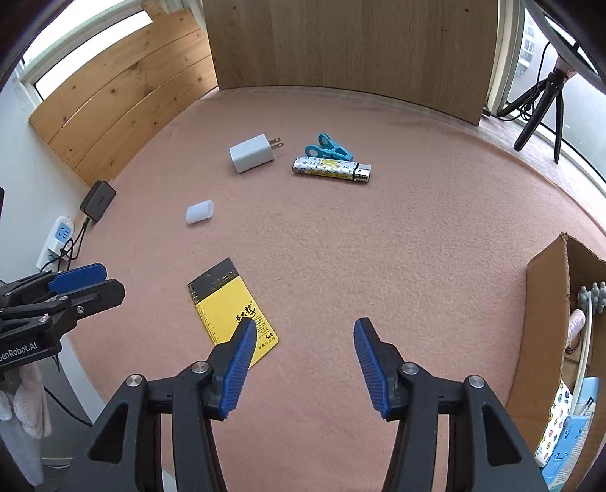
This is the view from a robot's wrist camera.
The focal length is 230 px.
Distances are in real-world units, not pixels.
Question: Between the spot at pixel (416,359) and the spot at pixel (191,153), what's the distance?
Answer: Around 15.1 inches.

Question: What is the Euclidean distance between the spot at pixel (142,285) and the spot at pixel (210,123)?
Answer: Straight line: 11.8 inches.

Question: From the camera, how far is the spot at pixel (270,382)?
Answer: It's 6.2 inches away.

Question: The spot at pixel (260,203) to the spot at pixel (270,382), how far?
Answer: Approximately 6.6 inches.

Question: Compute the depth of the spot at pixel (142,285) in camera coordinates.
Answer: That's 8.4 inches.

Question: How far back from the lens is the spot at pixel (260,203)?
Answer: Roughly 9.1 inches from the viewpoint.

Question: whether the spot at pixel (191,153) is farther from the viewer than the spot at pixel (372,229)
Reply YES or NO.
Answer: YES

